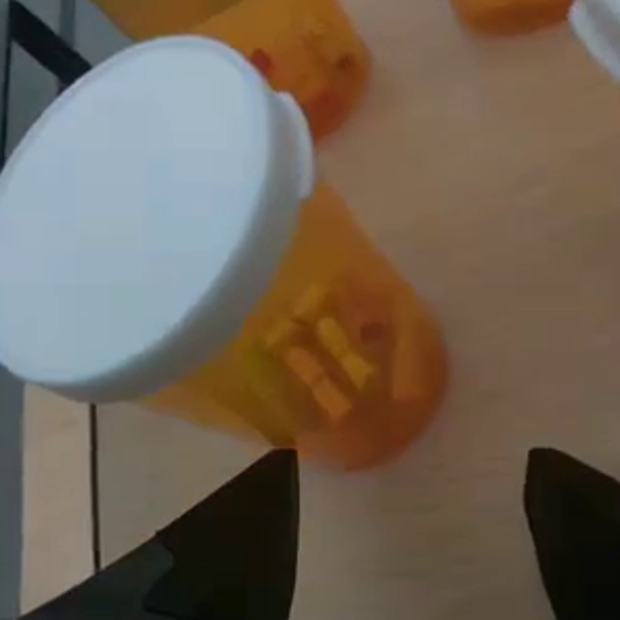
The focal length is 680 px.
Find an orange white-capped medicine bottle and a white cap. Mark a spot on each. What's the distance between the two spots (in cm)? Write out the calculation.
Orange white-capped medicine bottle: pixel (191, 294), depth ≈ 6.5 cm
White cap: pixel (160, 172), depth ≈ 7.2 cm
Gap in the image plane ≈ 1.5 cm
Depth gap = 7.2 - 6.5 = 0.7 cm
Total distance = √(gap in the image plane² + depth gap²) = √(1.5² + 0.7²) = 1.7 cm
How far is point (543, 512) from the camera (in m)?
0.098
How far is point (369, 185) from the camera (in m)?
0.145
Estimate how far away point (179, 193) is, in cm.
7.0
